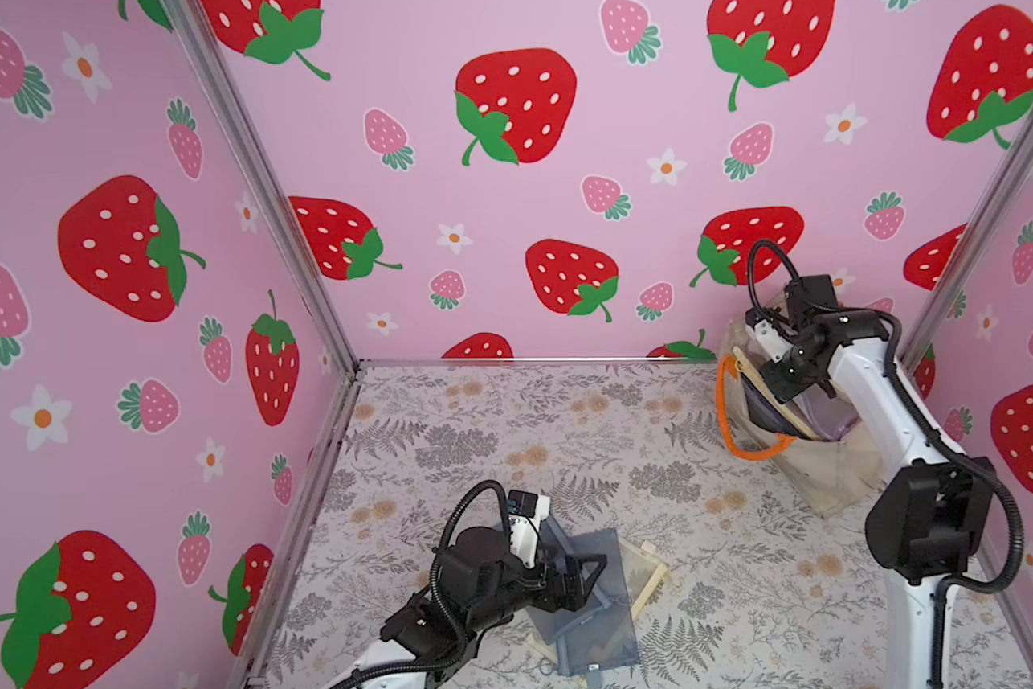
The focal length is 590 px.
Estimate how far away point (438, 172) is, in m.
0.956
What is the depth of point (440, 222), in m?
1.037
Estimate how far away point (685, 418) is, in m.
1.151
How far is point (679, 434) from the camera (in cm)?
112.3
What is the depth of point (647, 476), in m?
1.059
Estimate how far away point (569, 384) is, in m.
1.206
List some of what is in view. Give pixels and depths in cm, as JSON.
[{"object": "beige canvas bag orange handles", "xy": [847, 470], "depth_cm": 91.3}]
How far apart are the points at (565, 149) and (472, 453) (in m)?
0.548
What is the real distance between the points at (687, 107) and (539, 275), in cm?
39.0
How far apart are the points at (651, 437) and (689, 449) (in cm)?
7.6
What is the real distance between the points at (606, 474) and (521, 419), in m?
0.209
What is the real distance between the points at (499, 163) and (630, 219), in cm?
23.9
